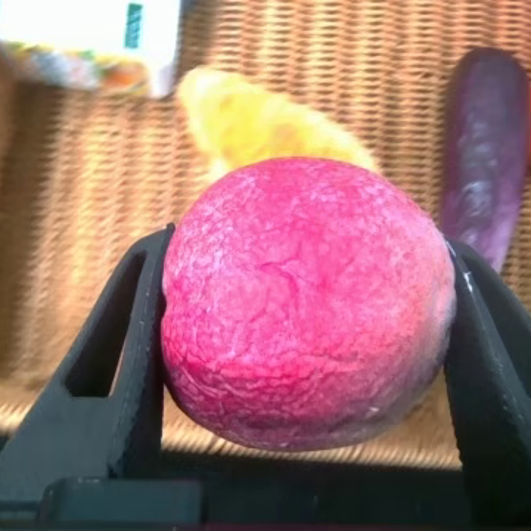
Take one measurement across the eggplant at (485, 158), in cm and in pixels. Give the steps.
True size ≈ 4.0 cm
Opposite edges: (444, 156), (528, 161)
Size in the image = √((528 − 444)² + (161 − 156)²) = 84 px
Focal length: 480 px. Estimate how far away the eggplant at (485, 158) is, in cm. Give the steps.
Distance = focal length × true size ÷ size in the image = 480 × 4.0 ÷ 84 = 22.9 cm
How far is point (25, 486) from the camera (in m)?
0.070
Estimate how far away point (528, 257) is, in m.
0.275
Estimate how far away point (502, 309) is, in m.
0.105
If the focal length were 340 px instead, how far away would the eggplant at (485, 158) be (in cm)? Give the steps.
Distance = focal length × true size ÷ size in the image = 340 × 4.0 ÷ 84 = 16.2 cm
